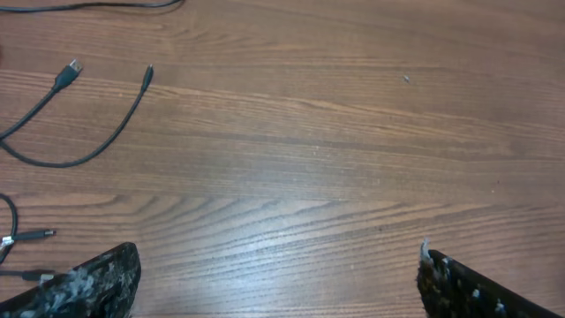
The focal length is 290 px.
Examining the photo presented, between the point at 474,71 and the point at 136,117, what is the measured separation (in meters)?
0.626

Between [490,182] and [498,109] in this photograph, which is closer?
[490,182]

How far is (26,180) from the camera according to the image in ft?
0.995

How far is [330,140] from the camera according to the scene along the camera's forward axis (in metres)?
0.417

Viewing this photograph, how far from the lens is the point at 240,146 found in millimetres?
379

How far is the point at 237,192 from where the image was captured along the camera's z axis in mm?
350

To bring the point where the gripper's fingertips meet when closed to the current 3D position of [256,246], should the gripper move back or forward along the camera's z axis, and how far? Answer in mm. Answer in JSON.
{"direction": "forward", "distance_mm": 230}

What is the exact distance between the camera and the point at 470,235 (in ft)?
1.298

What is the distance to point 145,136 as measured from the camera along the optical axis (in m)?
0.356

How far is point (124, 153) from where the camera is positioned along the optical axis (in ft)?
1.117

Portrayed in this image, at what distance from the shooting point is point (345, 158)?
40.8 cm

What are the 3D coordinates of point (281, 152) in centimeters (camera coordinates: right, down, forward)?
(-0.3, -1.0, 38.9)

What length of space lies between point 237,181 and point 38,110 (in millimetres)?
252

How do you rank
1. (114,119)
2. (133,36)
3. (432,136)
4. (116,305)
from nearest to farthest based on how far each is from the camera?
1. (116,305)
2. (114,119)
3. (133,36)
4. (432,136)

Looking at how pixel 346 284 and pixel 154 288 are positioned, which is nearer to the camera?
pixel 154 288

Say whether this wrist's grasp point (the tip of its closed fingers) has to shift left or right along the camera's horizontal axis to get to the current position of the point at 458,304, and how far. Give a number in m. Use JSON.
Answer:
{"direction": "right", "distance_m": 0.048}

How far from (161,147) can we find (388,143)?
1.064 ft

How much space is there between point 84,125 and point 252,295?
282mm

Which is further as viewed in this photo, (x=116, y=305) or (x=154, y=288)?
(x=154, y=288)

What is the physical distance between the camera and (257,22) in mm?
500

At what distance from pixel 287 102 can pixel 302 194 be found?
148mm

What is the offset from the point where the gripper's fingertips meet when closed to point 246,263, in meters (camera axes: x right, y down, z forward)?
(-0.039, 0.081, 0.219)

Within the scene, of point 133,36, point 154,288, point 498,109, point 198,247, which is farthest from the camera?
point 498,109

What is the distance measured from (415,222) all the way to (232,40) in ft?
1.281

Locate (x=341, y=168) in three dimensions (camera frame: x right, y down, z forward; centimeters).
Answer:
(8.0, 1.2, 39.9)

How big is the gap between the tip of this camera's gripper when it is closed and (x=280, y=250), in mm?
244

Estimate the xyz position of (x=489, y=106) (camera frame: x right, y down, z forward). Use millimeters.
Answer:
(389, -100, 537)
